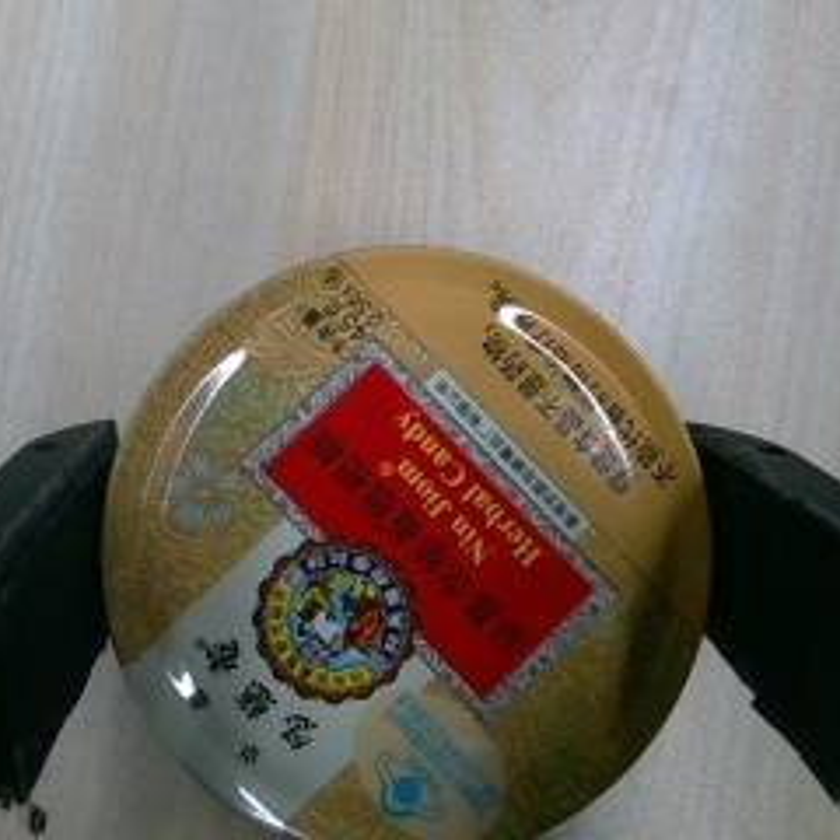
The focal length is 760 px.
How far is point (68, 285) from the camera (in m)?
0.111
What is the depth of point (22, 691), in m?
0.069
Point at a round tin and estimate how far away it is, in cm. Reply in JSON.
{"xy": [407, 533], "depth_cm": 7.6}
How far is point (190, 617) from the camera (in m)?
0.076
